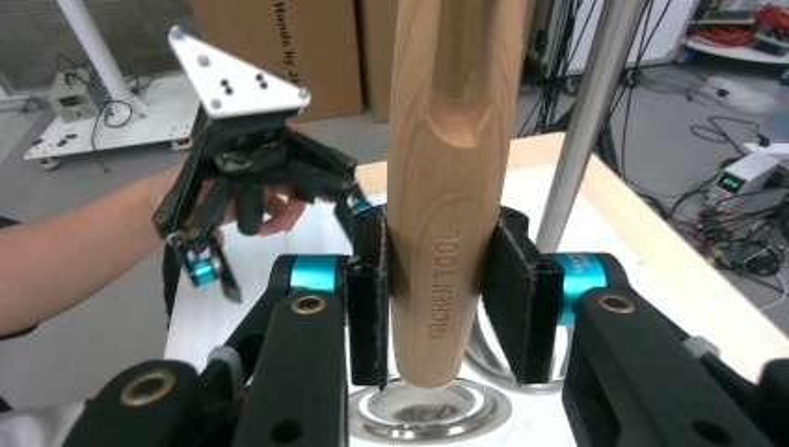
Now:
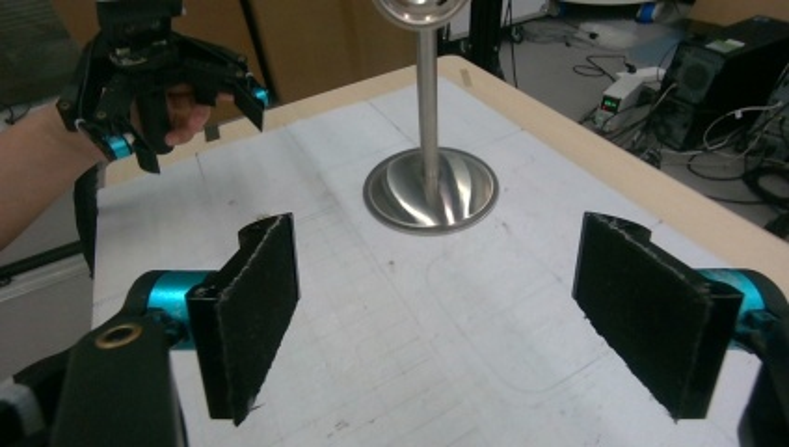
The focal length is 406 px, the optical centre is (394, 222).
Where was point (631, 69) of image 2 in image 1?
[764, 142]
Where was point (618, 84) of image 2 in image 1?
[745, 162]
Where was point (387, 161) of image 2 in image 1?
hidden
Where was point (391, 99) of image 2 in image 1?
hidden
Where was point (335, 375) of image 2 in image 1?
out of view
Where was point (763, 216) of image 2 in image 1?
out of view
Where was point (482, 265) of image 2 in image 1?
out of view
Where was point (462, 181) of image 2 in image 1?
[561, 326]
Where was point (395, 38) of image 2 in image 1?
hidden
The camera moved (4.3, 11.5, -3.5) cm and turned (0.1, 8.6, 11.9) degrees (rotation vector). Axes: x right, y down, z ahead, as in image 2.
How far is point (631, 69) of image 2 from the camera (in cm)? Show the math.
Same point in image 1: (764, 142)
Lens distortion: small
Without the rotation = (764, 142) rotated by (-0.1, -8.6, -11.9) degrees = (645, 91)
Shift in y = 91 - 69 = 22 px
Pixels from centre = 91 - 222 = -131 px
Depth = (focal length × move down - pixels from centre × move ahead) / shift = (406 × 11.5 - (-131) × (-3.5)) / 22 = (4669 - 458.5) / 22 = 4210.5 / 22 = 191.4 cm
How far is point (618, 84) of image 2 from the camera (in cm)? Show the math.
Same point in image 1: (745, 162)
Lens distortion: small
Without the rotation = (745, 162) rotated by (-0.1, -8.6, -11.9) degrees = (633, 111)
Shift in y = 111 - 84 = 27 px
Pixels from centre = 111 - 222 = -111 px
Depth = (focal length × move down - pixels from centre × move ahead) / shift = (406 × 11.5 - (-111) × (-3.5)) / 27 = (4669 - 388.5) / 27 = 4280.5 / 27 = 158.5 cm
